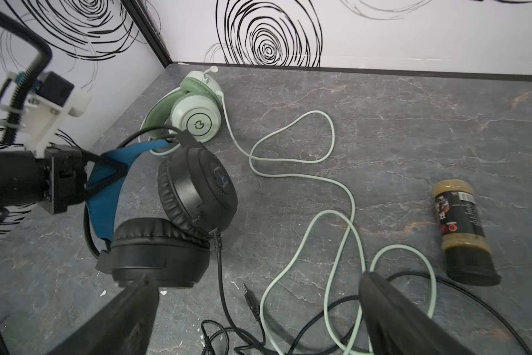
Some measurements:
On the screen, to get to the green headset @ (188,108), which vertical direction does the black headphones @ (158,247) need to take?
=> up
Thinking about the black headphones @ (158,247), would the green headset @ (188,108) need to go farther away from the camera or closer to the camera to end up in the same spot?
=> closer
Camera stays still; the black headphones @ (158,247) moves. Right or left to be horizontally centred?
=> right
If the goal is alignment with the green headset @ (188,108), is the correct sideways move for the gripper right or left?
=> left
